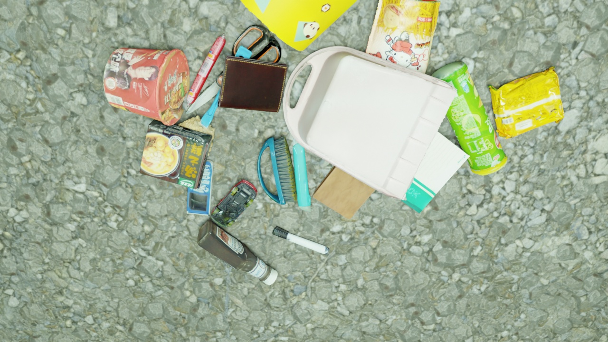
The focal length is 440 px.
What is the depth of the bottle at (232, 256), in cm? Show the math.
Edge pixels: (200, 228), (273, 283)
Physical size across the line of sight: about 19.6 cm
Size in pixels = sqrt((273 - 200)^2 + (283 - 228)^2) = 91 px
Depth = focal length * physical size / size in pixels = 440 * 19.6 / 91 = 94.8 cm
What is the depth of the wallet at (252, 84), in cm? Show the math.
Edge pixels: (223, 80), (284, 88)
Physical size across the line of sight: about 11.4 cm
Size in pixels = sqrt((284 - 223)^2 + (88 - 80)^2) = 62 px
Depth = focal length * physical size / size in pixels = 440 * 11.4 / 62 = 80.9 cm
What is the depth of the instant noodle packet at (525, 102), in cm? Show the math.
Edge pixels: (493, 113), (560, 93)
Physical size across the line of sight: about 13.4 cm
Size in pixels = sqrt((560 - 493)^2 + (113 - 93)^2) = 70 px
Depth = focal length * physical size / size in pixels = 440 * 13.4 / 70 = 84.2 cm
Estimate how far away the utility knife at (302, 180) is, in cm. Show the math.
Edge pixels: (297, 143), (305, 210)
Physical size across the line of sight: about 14.1 cm
Size in pixels = sqrt((305 - 297)^2 + (210 - 143)^2) = 67 px
Depth = focal length * physical size / size in pixels = 440 * 14.1 / 67 = 92.6 cm
